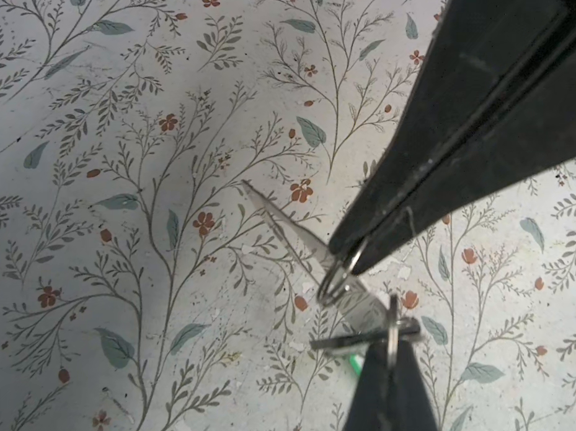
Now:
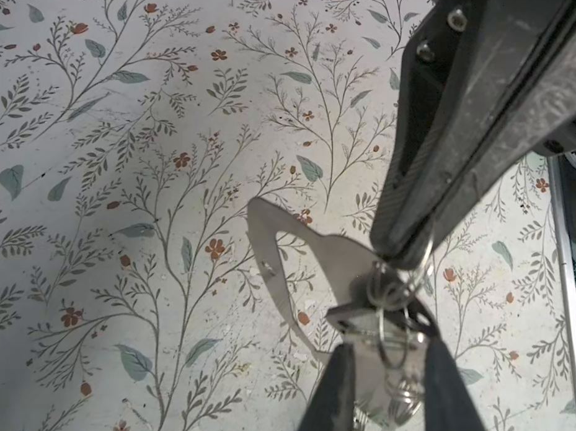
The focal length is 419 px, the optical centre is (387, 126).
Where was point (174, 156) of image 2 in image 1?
[160, 118]
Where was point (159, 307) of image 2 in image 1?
[142, 288]
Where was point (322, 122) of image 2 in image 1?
[327, 78]
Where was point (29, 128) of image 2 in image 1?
[4, 87]
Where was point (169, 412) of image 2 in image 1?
[152, 403]
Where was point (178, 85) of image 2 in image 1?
[165, 36]
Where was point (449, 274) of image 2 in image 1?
[468, 255]
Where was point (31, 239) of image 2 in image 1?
[6, 211]
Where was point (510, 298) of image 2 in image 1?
[539, 284]
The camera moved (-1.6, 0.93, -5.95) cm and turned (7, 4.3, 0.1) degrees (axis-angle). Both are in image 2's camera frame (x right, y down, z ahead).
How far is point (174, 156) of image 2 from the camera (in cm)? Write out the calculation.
Match in image 1: (160, 118)
Lens distortion: small
Without the rotation = (160, 118) rotated by (-7, -4.3, -0.1) degrees = (116, 171)
Parallax in x = 116 − 174 = -58 px
Pixels from centre = 116 − 387 = -271 px
Depth = (focal length × move right − pixels from centre × move ahead) / parallax = (419 × (-1.6) − (-271) × (-5.95)) / (-58) = (-670.4 − 1612.45) / (-58) = -2282.85 / (-58) = 39.4 cm
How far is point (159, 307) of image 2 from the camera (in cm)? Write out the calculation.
Match in image 1: (142, 288)
Lens distortion: small, but non-square pixels can throw off triangulation
Depth by eye ≈ 32.6 cm
